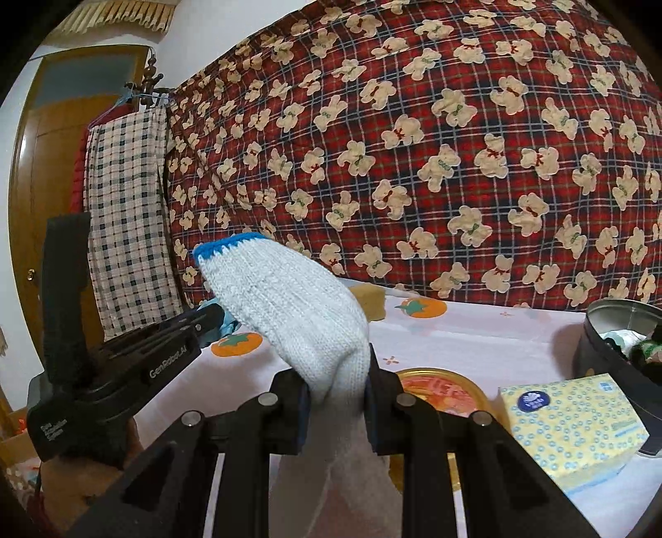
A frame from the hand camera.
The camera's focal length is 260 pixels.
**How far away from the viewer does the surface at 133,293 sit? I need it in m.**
Close to 0.786m.

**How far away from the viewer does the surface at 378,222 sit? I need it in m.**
Close to 0.460m.

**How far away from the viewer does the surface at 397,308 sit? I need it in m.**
Close to 0.456m.

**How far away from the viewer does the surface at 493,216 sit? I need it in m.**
Close to 0.351m.

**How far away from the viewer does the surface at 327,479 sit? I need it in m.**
Close to 0.098m.

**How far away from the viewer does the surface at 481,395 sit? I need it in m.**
Close to 0.153m.

